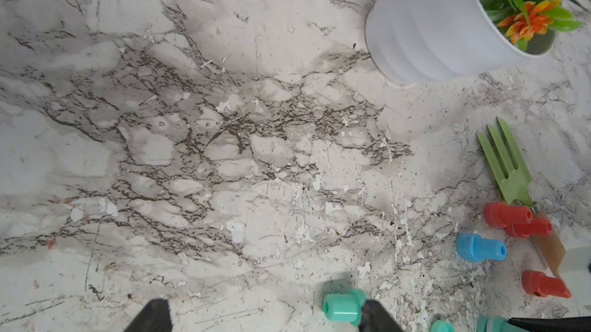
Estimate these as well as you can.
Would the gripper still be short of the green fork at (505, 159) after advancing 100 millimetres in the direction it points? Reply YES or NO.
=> YES
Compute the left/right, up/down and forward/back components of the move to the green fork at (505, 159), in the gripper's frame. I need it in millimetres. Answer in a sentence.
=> The gripper should go 302 millimetres right, 111 millimetres down and 269 millimetres forward.
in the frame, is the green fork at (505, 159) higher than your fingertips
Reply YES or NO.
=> YES.
